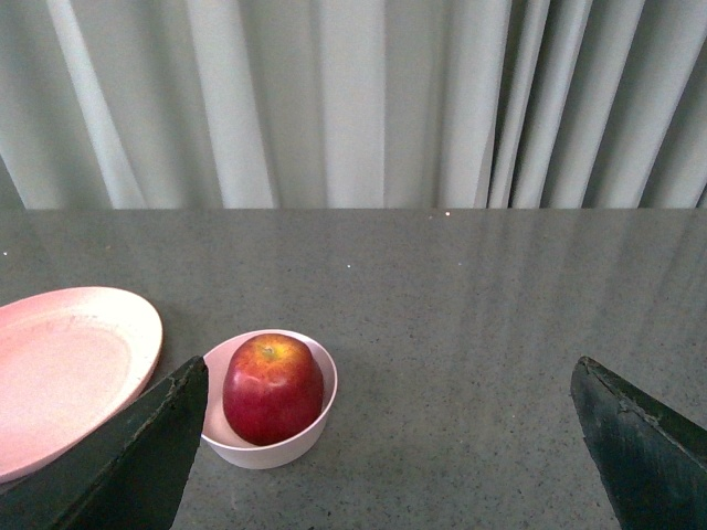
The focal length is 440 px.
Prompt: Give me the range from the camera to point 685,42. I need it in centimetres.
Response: 56.1 centimetres.

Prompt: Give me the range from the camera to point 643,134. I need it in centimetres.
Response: 63.5 centimetres.

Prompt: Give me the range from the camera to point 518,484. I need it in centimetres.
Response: 32.6 centimetres.

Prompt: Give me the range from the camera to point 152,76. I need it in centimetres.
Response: 62.8 centimetres.

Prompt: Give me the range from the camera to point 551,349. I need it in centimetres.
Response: 44.5 centimetres.

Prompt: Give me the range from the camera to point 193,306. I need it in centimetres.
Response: 51.1 centimetres.

